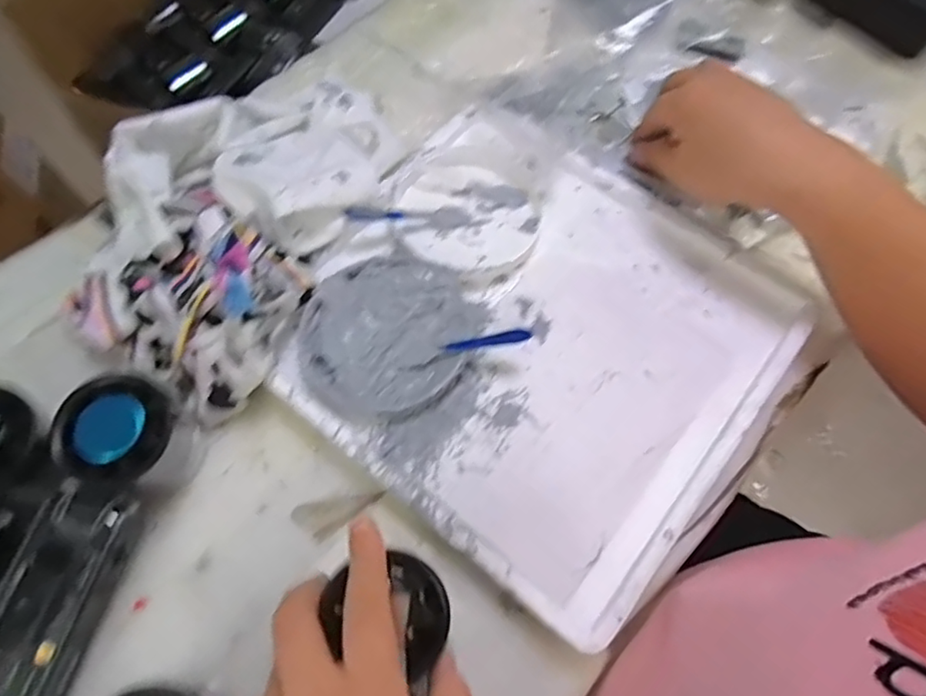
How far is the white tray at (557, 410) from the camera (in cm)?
36.7
